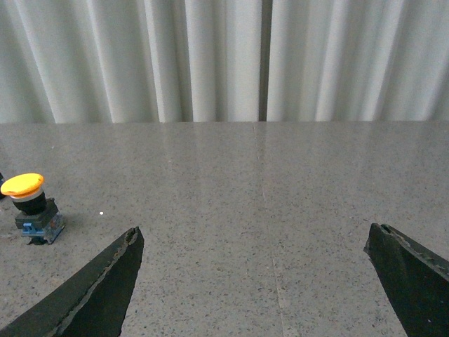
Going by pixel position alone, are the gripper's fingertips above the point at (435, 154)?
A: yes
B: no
B
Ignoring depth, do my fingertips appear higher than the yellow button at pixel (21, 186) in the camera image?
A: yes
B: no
B
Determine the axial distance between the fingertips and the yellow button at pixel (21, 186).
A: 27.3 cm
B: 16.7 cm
B
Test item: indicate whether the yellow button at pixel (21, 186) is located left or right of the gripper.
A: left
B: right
A
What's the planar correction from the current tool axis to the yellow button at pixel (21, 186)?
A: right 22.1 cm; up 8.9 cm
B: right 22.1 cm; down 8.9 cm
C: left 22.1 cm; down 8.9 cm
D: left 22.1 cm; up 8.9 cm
C
